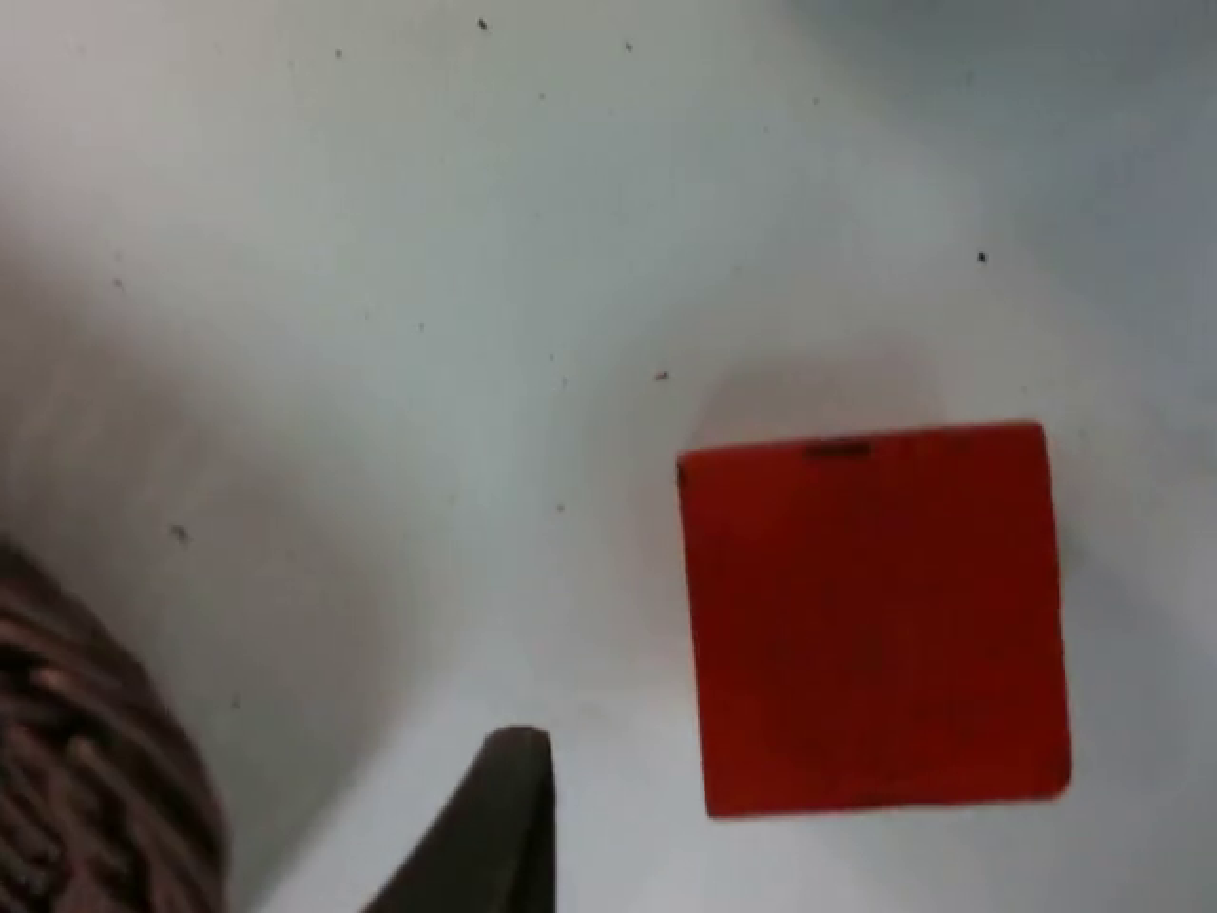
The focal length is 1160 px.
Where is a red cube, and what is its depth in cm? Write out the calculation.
Location: (873, 617)
Opposite edges: (860, 434), (893, 805)
Size in pixels = √((893 − 860)² + (805 − 434)²) = 372 px
Actual size ≈ 5.1 cm
Depth = focal length × actual size ÷ size in pixels = 1160 × 5.1 ÷ 372 = 15.9 cm
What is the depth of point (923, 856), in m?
0.204
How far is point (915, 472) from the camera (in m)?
0.158
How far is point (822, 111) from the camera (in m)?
0.205
